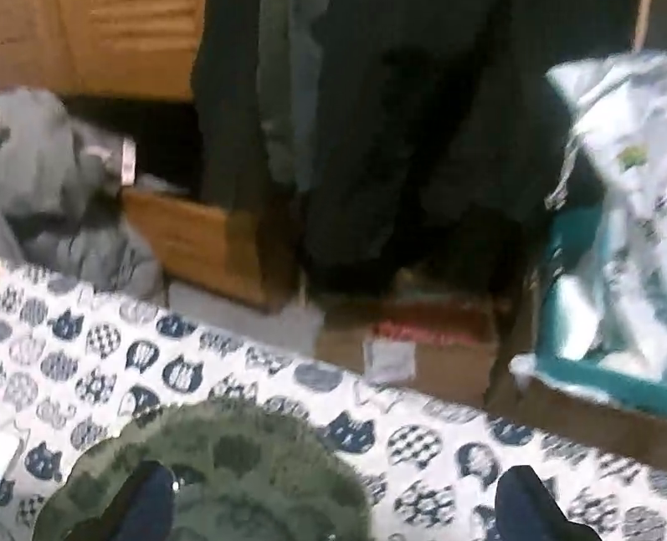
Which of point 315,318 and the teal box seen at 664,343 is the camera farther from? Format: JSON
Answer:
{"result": "point 315,318"}
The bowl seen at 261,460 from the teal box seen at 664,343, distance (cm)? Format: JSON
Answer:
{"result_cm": 44.6}
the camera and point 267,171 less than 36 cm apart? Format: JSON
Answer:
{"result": false}
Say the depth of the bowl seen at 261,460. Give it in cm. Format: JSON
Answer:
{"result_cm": 37.7}
